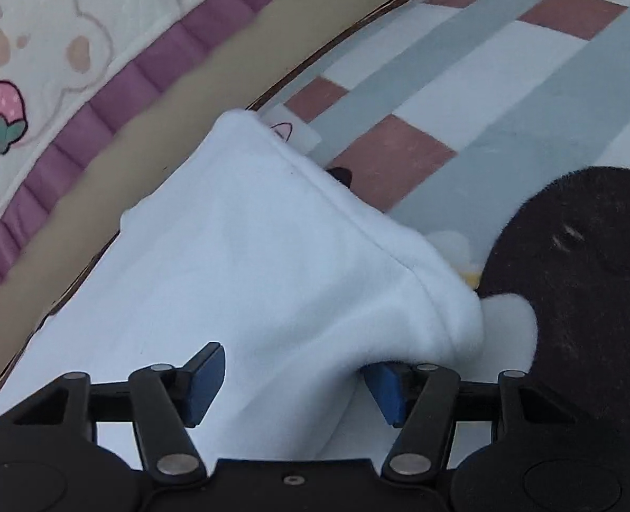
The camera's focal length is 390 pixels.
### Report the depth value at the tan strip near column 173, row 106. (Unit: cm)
35.3 cm.

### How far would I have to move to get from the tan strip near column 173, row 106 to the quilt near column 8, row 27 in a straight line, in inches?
7.7 in.

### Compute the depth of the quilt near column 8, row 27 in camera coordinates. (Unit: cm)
23.5 cm.

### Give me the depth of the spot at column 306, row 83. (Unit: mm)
345 mm.

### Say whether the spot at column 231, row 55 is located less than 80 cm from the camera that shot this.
Yep.

